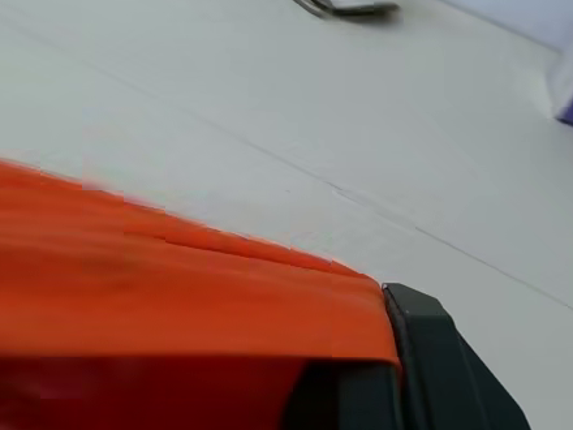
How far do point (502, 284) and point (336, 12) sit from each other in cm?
32.0

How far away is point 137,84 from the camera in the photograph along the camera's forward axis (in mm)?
325

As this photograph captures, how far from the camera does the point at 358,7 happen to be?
0.47 m

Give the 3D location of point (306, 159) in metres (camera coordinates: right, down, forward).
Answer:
(0.013, -0.033, 0.310)

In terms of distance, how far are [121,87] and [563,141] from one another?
1.130ft

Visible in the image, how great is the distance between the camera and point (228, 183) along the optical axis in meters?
0.28

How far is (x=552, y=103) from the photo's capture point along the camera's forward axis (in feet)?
1.51

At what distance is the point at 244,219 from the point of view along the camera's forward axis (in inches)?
10.21

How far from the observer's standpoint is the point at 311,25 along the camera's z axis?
1.484 ft

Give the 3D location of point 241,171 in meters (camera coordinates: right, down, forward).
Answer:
(-0.024, -0.024, 0.287)

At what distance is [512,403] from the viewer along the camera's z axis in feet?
0.20

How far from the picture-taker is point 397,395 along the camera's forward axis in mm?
62

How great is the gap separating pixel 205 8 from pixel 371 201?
234 millimetres

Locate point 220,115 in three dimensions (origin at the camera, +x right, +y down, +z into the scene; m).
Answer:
(-0.039, -0.061, 0.322)

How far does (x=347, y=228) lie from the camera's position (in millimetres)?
273

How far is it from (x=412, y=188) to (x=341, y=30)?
8.25 inches
